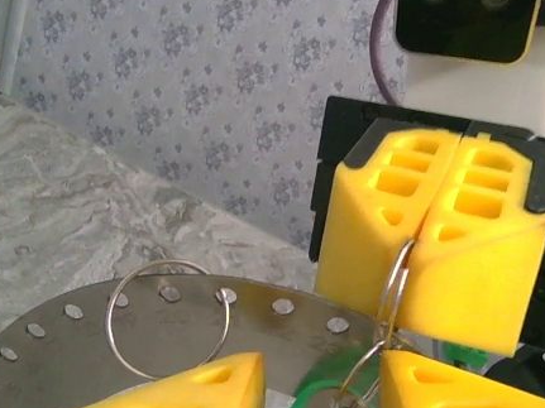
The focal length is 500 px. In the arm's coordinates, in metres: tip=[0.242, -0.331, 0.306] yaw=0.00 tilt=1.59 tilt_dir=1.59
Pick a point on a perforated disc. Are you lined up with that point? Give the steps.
Perforated disc: at (49, 364)
Spot straight below the gripper: below the picture
Gap right in the picture ≈ -0.050 m
Gap up in the picture ≈ 0.008 m
Picture right, in the arm's axes = (cos(yaw), sin(yaw)) = (cos(0.00), sin(0.00)) = (1.000, 0.000)
Picture up, in the arm's axes = (-sin(yaw), cos(yaw)) = (0.000, 1.000)
Move = gap right × picture right + gap up × picture up = -0.050 × (1.000, 0.000) + 0.008 × (0.000, 1.000) = (-0.050, 0.008) m
New position = tip + move = (0.242, -0.331) + (-0.050, 0.008) = (0.192, -0.323) m
Length of the move = √((-0.050)² + 0.008²) = 0.051 m
Lined up (within 0.02 m)? 0.051 ≥ 0.02, so no
